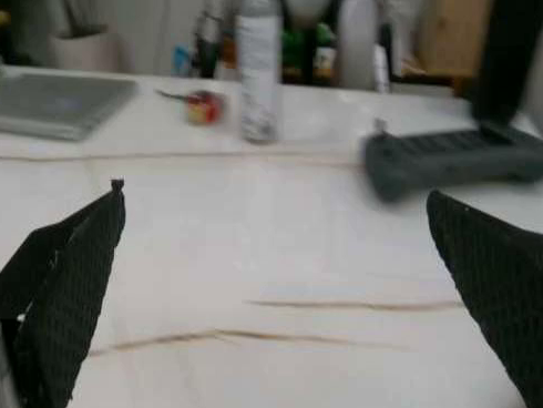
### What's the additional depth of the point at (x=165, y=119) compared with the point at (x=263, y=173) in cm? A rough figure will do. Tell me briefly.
Around 12 cm deeper.

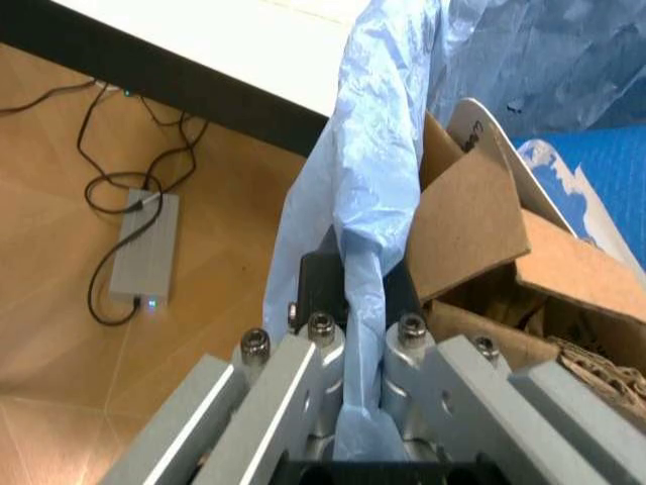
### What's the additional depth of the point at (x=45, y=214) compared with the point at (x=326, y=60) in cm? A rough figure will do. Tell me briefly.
Around 62 cm deeper.

